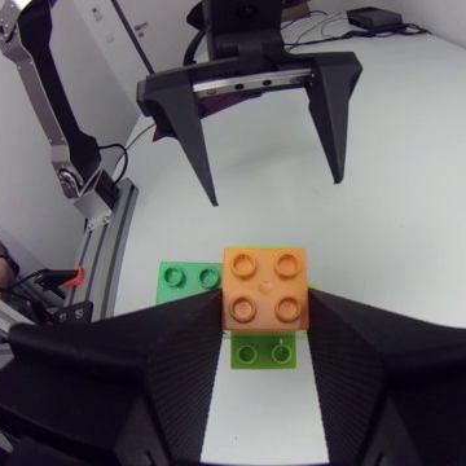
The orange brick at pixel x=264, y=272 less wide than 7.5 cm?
yep

